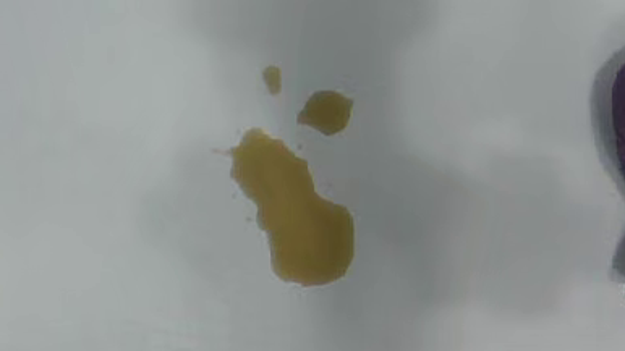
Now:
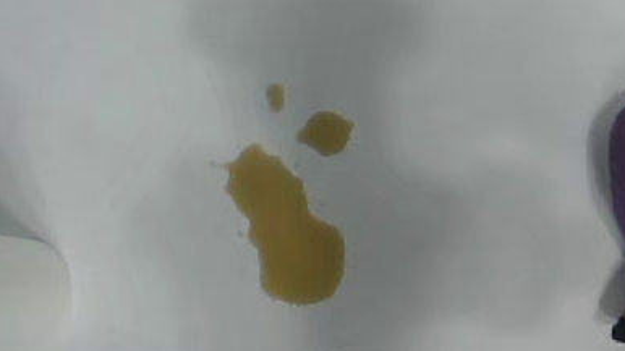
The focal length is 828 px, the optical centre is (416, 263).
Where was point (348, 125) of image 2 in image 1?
[349, 102]
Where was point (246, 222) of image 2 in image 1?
[254, 207]
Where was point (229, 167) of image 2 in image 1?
[232, 153]
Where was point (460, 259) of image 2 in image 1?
[470, 229]
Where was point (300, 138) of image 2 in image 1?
[301, 119]
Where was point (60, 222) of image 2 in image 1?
[70, 220]
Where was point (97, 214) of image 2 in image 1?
[106, 209]
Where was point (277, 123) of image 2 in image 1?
[278, 106]
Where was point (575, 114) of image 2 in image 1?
[577, 73]
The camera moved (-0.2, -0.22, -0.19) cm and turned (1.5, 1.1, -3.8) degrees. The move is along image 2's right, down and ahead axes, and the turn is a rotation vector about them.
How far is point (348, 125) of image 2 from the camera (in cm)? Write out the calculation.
In image 1: (349, 102)
Lens distortion: small
Without the rotation = (349, 102) rotated by (-1.5, -1.1, 3.8) degrees = (343, 120)
Disparity in x = 343 - 348 = -5 px, too small to triangulate
Depth: about 34.6 cm
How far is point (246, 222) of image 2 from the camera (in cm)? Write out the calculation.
In image 1: (254, 207)
Lens distortion: small
Without the rotation = (254, 207) rotated by (-1.5, -1.1, 3.8) degrees = (241, 217)
Disparity in x = 241 - 246 = -5 px, too small to triangulate
Depth: about 35.9 cm
